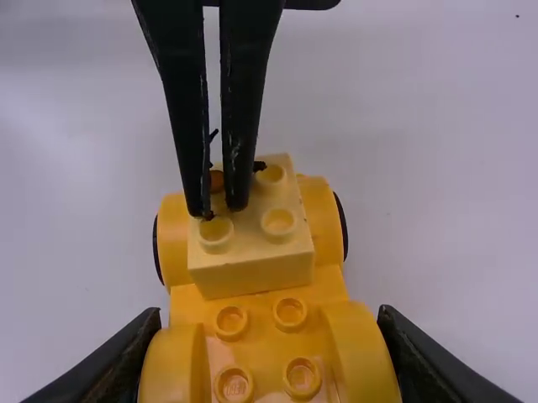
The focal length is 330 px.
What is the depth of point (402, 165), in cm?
15.7
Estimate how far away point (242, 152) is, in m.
0.076
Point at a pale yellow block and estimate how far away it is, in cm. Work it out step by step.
Pixel: (252, 273)
Endpoints: (188, 237), (306, 216)
Apparent size = sqrt((306 - 188)^2 + (237 - 216)^2) = 120 px
True size ≈ 3.2 cm
Distance from the camera = focal length * true size / apparent size = 330 * 3.2 / 120 = 8.8 cm
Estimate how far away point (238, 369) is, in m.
0.078
